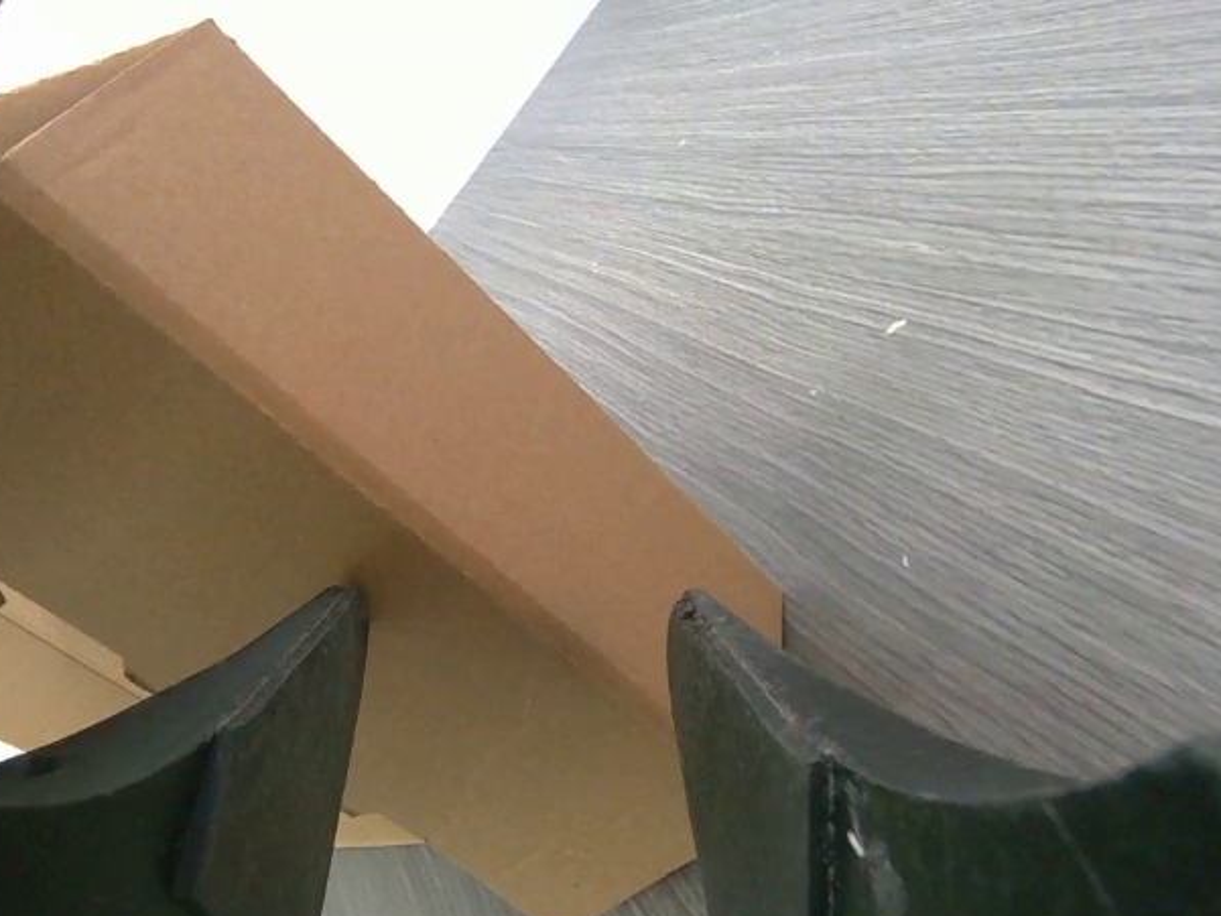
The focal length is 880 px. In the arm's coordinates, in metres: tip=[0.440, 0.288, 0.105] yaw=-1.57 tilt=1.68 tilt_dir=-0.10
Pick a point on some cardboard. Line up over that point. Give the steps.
Cardboard: pixel (135, 366)
Spot straight below the gripper: (510, 604)
Offset right in the picture ≈ -0.009 m
Offset up in the picture ≈ 0.007 m
Picture right, in the arm's axes = (cos(yaw), sin(yaw)) = (cos(-1.57), sin(-1.57)) = (0.001, -1.000)
Picture up, in the arm's axes = (-sin(yaw), cos(yaw)) = (1.000, 0.001)
Move = offset right · picture right + offset up · picture up = -0.009 · (0.001, -1.000) + 0.007 · (1.000, 0.001) = (0.007, 0.009) m
Goal = tip + move = (0.440, 0.288) + (0.007, 0.009) = (0.447, 0.297) m
Length of the move = √(0.007² + 0.009²) = 0.011 m
Lined up to begin with (within 0.02 m)? 0.011 < 0.02, so yes
